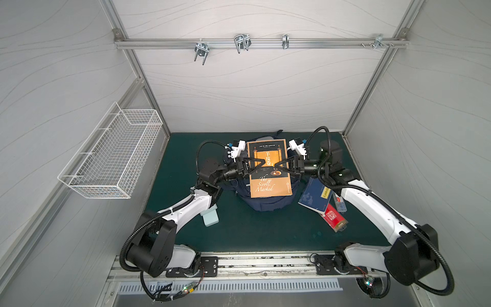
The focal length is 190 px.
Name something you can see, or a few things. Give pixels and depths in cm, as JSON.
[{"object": "red box", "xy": [335, 219], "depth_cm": 88.0}]
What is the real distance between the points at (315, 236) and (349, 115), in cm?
76.3
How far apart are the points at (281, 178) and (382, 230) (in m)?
0.317
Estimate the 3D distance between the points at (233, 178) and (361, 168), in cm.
86.4
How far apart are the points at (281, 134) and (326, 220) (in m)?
0.607
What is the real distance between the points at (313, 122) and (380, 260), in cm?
85.9
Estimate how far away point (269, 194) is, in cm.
65.6
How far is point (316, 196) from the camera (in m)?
0.936
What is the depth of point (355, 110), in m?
1.131
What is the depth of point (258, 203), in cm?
87.4
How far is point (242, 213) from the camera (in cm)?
91.3
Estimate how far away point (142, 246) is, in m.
0.432
